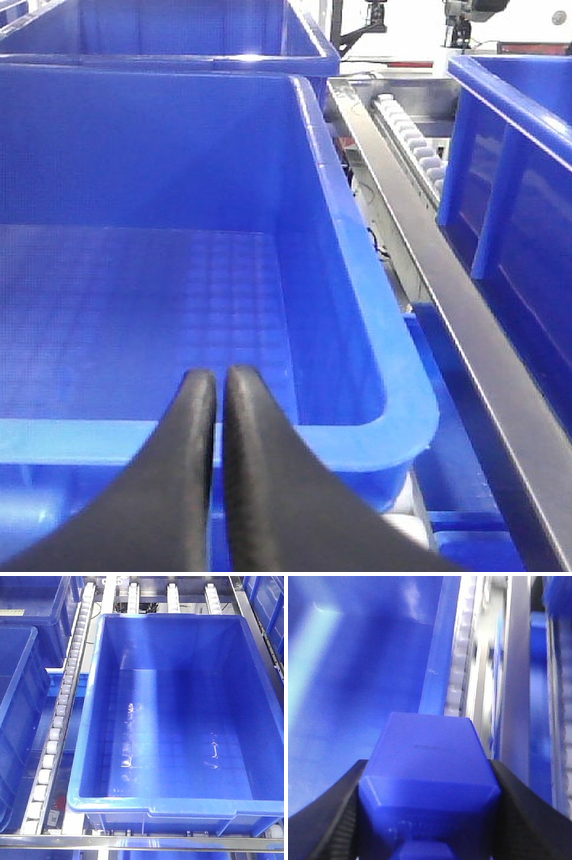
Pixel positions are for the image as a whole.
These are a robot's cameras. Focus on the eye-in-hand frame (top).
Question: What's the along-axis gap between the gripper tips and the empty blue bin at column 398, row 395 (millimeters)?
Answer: 57 mm

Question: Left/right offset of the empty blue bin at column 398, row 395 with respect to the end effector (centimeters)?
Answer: Right 5.6 cm

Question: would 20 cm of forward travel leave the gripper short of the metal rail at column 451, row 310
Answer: Yes

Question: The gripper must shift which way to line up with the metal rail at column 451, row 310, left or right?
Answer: Right

